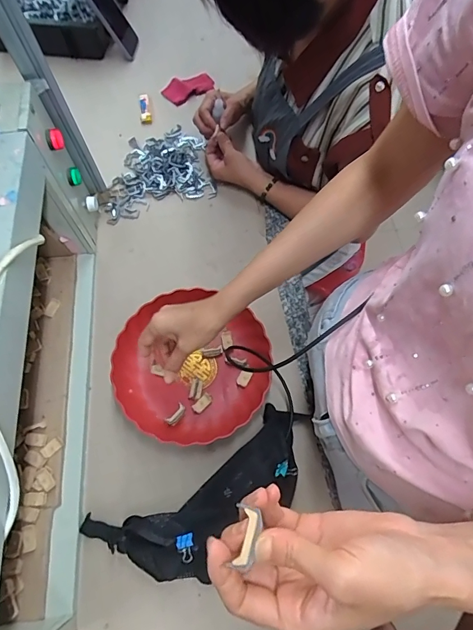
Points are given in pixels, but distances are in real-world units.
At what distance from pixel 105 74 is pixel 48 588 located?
1034 mm

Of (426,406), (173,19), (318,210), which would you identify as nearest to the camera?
(426,406)

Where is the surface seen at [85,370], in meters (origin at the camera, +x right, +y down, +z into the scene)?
(-0.252, 0.092, 0.669)

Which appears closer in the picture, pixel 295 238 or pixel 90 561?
pixel 295 238

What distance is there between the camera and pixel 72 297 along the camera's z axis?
712 millimetres

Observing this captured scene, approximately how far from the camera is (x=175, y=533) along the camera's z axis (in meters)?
0.501

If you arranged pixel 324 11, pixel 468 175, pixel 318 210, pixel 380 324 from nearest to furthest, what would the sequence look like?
pixel 468 175, pixel 380 324, pixel 318 210, pixel 324 11

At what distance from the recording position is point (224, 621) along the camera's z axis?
549mm

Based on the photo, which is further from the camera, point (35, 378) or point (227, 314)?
point (35, 378)

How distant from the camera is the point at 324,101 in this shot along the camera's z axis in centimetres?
60.6

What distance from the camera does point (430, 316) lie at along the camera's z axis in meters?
0.290

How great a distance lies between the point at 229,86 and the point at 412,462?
1.048 metres

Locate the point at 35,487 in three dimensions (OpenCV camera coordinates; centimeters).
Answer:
(-29.4, 25.1, 58.9)

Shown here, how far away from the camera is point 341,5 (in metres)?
0.542

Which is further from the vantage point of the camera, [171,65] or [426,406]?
[171,65]

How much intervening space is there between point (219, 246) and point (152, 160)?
235 millimetres

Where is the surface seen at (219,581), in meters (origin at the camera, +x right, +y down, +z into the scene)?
(-0.010, 0.157, 0.241)

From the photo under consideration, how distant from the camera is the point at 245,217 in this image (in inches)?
31.04

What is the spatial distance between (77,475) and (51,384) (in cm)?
15.0

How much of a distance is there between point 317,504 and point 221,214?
0.538m

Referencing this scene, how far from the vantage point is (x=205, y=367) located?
26.43 inches

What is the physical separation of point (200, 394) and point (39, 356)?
27.6cm

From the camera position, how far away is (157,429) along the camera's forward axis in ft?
2.047
